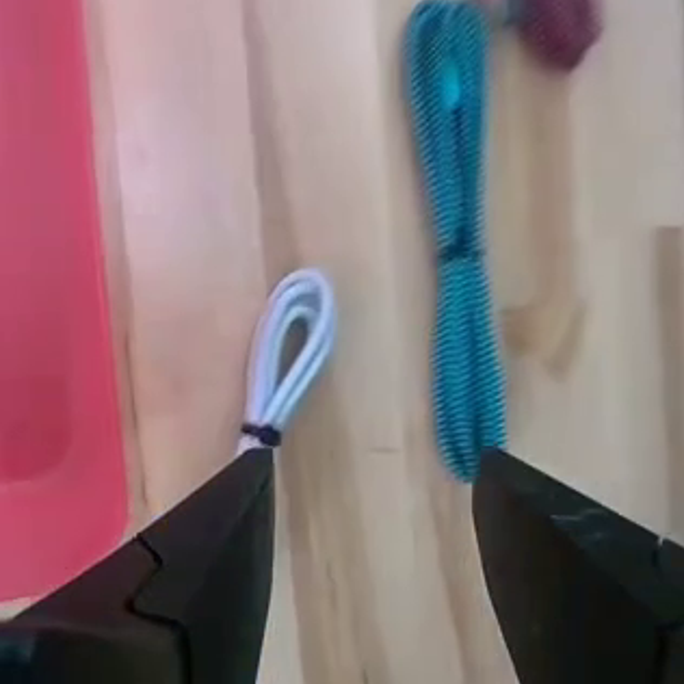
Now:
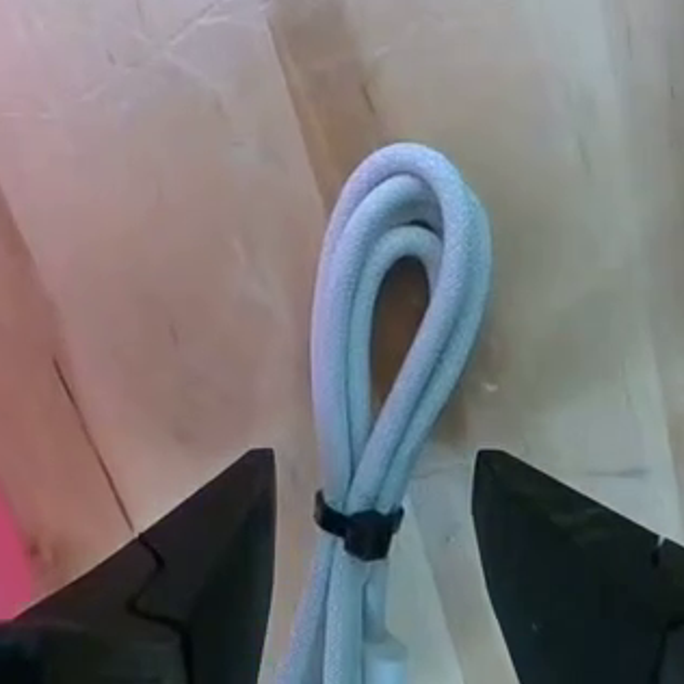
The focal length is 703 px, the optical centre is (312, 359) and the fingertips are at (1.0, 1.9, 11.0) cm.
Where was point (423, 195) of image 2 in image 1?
[312, 291]
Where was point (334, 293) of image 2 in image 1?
[267, 332]
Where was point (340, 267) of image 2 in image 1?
[272, 322]
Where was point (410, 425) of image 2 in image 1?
[292, 398]
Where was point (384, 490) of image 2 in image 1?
[278, 418]
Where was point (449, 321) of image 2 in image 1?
[316, 347]
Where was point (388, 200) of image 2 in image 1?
[297, 292]
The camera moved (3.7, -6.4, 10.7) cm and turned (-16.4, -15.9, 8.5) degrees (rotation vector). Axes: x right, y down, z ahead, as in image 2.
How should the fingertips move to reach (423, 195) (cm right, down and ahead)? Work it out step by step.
In image 1: (312, 291)
Lens distortion: small
With the camera's turn undone = (312, 291) rotated by (16.4, 15.9, -8.5) degrees = (493, 53)
Shift in y = 53 - 195 = -142 px
Pixels from centre = 53 - 359 = -306 px
Depth = (focal length * move down - pixels from centre * move ahead) / shift = (703 * (-6.4) - (-306) * 10.7) / (-142) = (-4499.2 - (-3274.2)) / (-142) = -1225 / (-142) = 8.6 cm
Right of the camera = (x - centre x) * depth / focal length = (423 - 312) * 8.6 / 703 = 1.4 cm
Down from the camera = (y - centre y) * depth / focal length = (195 - 359) * 8.6 / 703 = -2.0 cm
From the fingertips = (right, down, depth) - fingertips = (1.4, -2.0, 8.6) - (1.0, 1.9, 11.0) = (0.4, -3.9, -2.4) cm
Between the fingers? no
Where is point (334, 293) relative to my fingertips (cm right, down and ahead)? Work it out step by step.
In image 1: (267, 332)
Lens distortion: small
With the camera's turn undone = (267, 332) rotated by (16.4, 15.9, -8.5) degrees = (448, 111)
Shift in y = 111 - 293 = -182 px
Pixels from centre = 111 - 359 = -248 px
Depth = (focal length * move down - pixels from centre * move ahead) / shift = (703 * (-6.4) - (-248) * 10.7) / (-182) = (-4499.2 - (-2653.6)) / (-182) = -1845.6 / (-182) = 10.1 cm
Right of the camera = (x - centre x) * depth / focal length = (334 - 312) * 10.1 / 703 = 0.3 cm
Down from the camera = (y - centre y) * depth / focal length = (293 - 359) * 10.1 / 703 = -0.9 cm
From the fingertips = (right, down, depth) - fingertips = (0.3, -0.9, 10.1) - (1.0, 1.9, 11.0) = (-0.7, -2.8, -0.9) cm
Between the fingers? no
